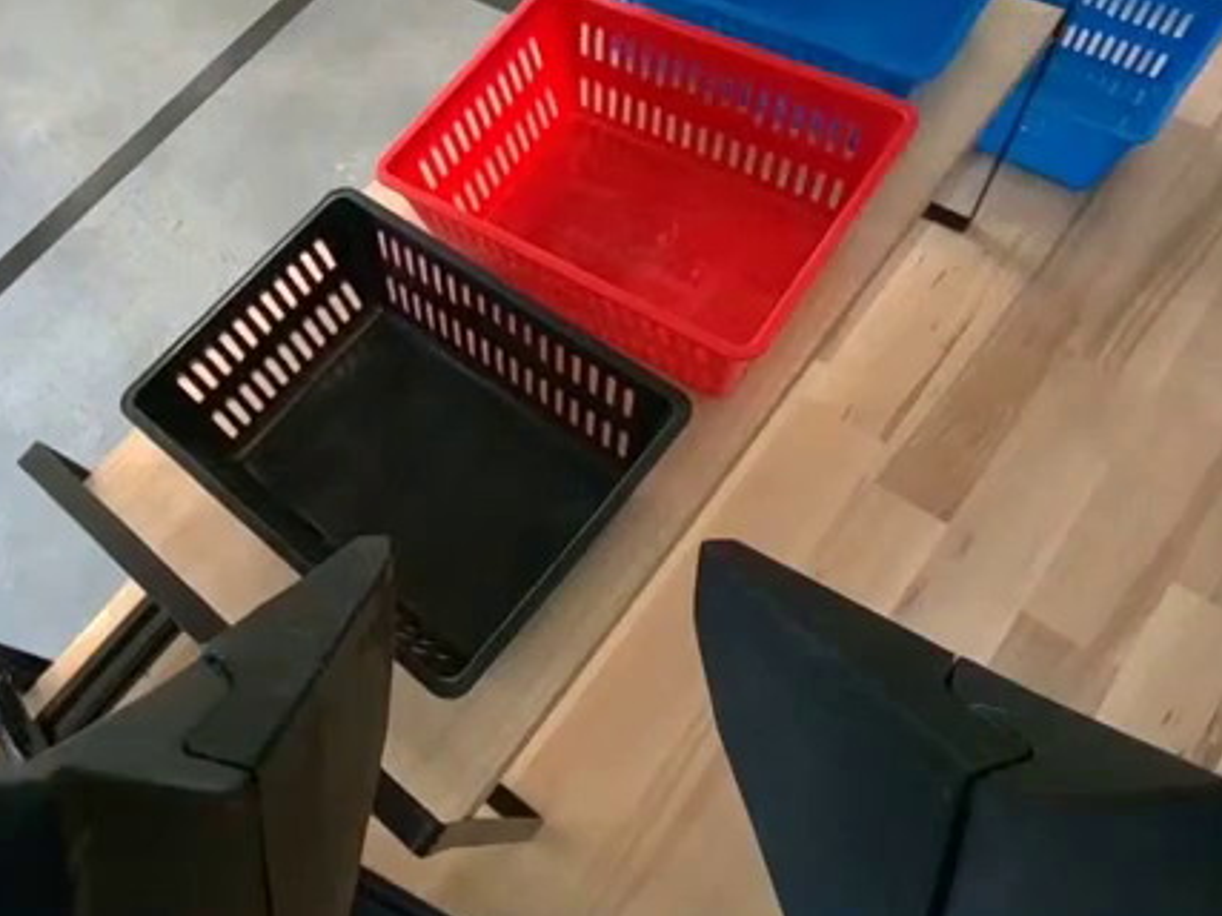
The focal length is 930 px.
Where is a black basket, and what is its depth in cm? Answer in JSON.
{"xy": [379, 402], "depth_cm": 35.9}
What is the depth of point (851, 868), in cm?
7.4
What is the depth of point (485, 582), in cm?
32.3
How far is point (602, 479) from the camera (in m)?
0.33
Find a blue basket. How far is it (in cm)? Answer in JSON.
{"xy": [1149, 24], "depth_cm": 50.8}
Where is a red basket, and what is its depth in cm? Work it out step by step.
Pixel: (639, 161)
Edge pixels: (482, 53), (820, 262)
Size in the image = √((820 − 482)² + (262 − 53)²) = 397 px
Actual size ≈ 14.9 cm
Depth = focal length × actual size ÷ size in the image = 930 × 14.9 ÷ 397 = 34.9 cm
